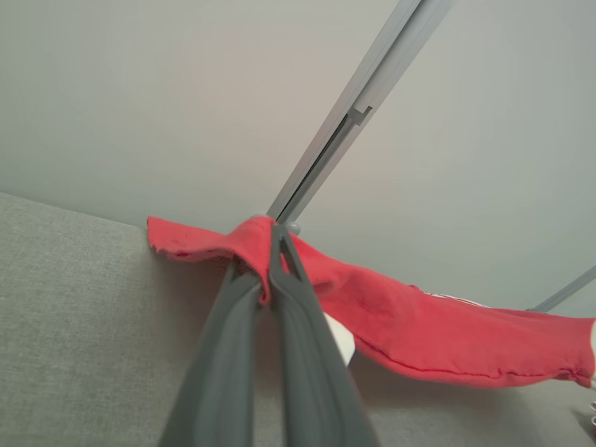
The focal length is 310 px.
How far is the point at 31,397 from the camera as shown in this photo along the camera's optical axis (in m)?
0.132

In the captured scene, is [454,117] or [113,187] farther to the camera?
[454,117]

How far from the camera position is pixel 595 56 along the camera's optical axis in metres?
0.534

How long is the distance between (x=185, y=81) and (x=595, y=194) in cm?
96.1

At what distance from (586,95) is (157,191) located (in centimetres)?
81.1

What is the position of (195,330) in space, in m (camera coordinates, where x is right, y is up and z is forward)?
(-0.071, -0.074, 0.209)

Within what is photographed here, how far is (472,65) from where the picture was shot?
1.634ft

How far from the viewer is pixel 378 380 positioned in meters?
0.261

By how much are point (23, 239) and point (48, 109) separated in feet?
0.977

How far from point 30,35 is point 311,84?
37.1cm

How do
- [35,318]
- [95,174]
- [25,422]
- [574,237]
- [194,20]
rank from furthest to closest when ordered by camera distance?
[574,237]
[95,174]
[194,20]
[35,318]
[25,422]

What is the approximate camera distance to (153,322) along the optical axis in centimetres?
19.6

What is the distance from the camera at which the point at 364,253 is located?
0.728m

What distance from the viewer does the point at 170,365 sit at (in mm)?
180

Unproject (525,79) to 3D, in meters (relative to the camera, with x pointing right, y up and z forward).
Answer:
(0.394, 0.250, 0.533)

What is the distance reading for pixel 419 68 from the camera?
1.578 ft

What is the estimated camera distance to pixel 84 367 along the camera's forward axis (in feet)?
0.504

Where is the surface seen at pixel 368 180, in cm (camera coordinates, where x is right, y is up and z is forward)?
(13.6, 8.4, 59.9)

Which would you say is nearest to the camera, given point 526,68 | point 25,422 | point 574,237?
point 25,422

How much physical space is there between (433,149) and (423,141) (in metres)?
0.034

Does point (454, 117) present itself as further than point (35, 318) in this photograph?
Yes

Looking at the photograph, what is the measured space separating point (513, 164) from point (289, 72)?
516 mm

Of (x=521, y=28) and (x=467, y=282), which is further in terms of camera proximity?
(x=467, y=282)
